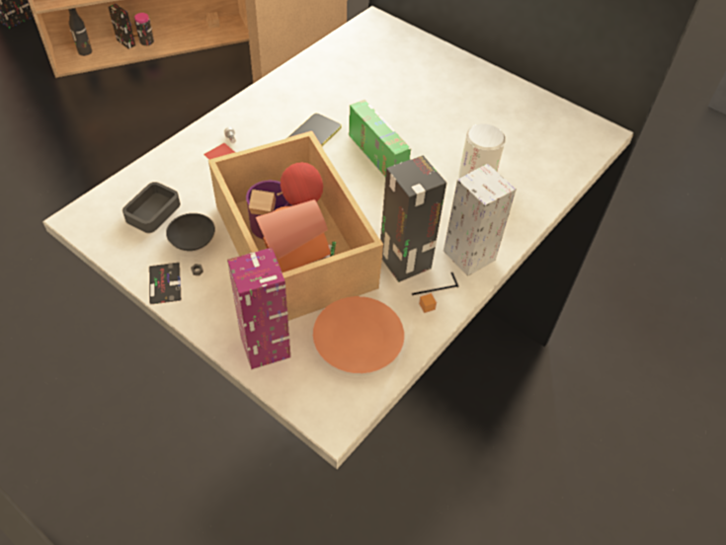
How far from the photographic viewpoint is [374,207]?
54.43 inches

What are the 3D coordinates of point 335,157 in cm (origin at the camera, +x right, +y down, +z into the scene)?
(-5.6, -23.5, 146.5)

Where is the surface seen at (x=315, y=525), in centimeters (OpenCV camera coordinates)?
(-12.1, 64.8, 184.7)

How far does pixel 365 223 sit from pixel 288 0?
1708 mm

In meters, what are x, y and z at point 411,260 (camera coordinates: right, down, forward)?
(0.083, -0.021, 1.238)

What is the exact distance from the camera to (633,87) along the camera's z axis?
1.479 meters

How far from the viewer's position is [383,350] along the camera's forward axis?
3.856 feet

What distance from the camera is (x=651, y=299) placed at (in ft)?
7.663

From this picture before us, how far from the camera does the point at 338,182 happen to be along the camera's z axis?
4.110 feet

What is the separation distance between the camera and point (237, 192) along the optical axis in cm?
135.1

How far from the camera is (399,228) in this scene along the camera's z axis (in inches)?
46.44

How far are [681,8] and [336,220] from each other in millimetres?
740

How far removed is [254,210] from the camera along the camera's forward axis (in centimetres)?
123.8

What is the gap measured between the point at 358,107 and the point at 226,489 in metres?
1.070

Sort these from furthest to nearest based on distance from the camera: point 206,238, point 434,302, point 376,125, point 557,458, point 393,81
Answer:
point 557,458
point 393,81
point 376,125
point 206,238
point 434,302

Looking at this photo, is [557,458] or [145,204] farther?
[557,458]

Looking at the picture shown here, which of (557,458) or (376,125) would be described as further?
(557,458)

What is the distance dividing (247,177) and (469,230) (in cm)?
42.6

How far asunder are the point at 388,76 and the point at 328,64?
0.470ft

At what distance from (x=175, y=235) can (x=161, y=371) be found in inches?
35.68

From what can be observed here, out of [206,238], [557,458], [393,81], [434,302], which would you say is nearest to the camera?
[434,302]

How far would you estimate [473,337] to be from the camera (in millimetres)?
2220
